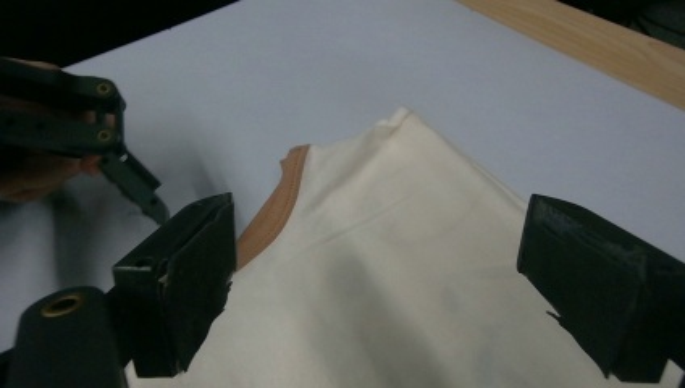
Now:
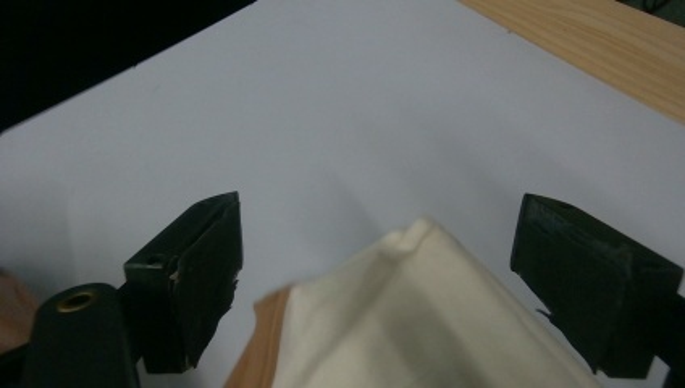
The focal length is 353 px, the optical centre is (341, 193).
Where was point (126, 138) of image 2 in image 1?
[167, 74]
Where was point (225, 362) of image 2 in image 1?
[257, 202]
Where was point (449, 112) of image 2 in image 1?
[425, 57]
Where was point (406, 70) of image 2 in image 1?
[393, 32]
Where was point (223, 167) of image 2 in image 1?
[251, 91]
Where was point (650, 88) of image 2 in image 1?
[569, 52]
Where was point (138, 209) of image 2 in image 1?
[180, 118]
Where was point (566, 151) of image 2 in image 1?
[506, 78]
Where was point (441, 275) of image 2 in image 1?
[416, 147]
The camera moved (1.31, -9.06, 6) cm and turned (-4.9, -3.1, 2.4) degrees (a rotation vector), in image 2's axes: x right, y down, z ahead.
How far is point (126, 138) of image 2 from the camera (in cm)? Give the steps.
In image 1: (167, 74)
Lens distortion: small
With the camera's turn undone = (167, 74) rotated by (4.9, 3.1, -2.4) degrees = (180, 50)
Parallax in y = 50 - 138 = -88 px
Pixels from centre = 50 - 193 = -143 px
Depth = (focal length · move down - pixels from centre · move ahead) / parallax = (353 · (-9.06) - (-143) · 6) / (-88) = (-3198.18 - (-858)) / (-88) = -2340.18 / (-88) = 26.6 cm
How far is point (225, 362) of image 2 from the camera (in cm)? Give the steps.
In image 1: (257, 202)
Lens distortion: small
With the camera's turn undone = (257, 202) rotated by (4.9, 3.1, -2.4) degrees = (277, 175)
Parallax in y = 175 - 362 = -187 px
Pixels from centre = 175 - 193 = -18 px
Depth = (focal length · move down - pixels from centre · move ahead) / parallax = (353 · (-9.06) - (-18) · 6) / (-187) = (-3198.18 - (-108)) / (-187) = -3090.18 / (-187) = 16.5 cm
